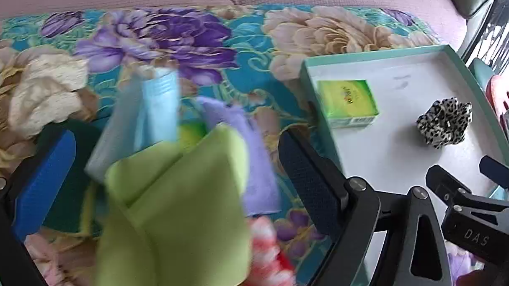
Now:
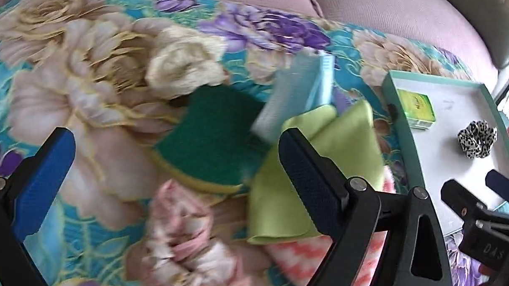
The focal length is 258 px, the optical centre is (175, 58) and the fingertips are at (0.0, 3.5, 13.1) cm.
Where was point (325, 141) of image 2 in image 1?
[168, 187]
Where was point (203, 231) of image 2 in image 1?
[46, 276]
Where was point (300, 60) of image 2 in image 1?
[129, 85]
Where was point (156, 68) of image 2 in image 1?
[17, 107]
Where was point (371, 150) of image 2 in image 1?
[230, 194]
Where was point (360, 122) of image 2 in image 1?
[216, 158]
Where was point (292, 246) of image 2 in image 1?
out of view
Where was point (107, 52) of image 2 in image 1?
out of view
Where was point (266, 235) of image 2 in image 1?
out of view
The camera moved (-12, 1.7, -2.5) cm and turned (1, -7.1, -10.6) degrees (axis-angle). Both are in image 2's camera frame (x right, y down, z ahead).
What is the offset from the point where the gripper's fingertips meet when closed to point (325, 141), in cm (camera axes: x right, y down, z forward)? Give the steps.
In image 1: (168, 187)
Lens distortion: too large to triangulate
Depth ≈ 17.0 cm
Right of the camera ≈ 11.8 cm
Down from the camera ≈ 6.5 cm
Offset = (right, down, depth) − fingertips = (11.8, 6.5, 17.0) − (0.0, 3.5, 13.1) = (11.8, 3.0, 3.9) cm
Between the fingers? no
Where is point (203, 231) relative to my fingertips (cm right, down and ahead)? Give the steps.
In image 1: (46, 276)
Lens distortion: too large to triangulate
Depth ≈ 14.8 cm
Right of the camera ≈ 1.9 cm
Down from the camera ≈ 11.9 cm
Offset = (right, down, depth) − fingertips = (1.9, 11.9, 14.8) − (0.0, 3.5, 13.1) = (1.9, 8.4, 1.7) cm
Between the fingers? no
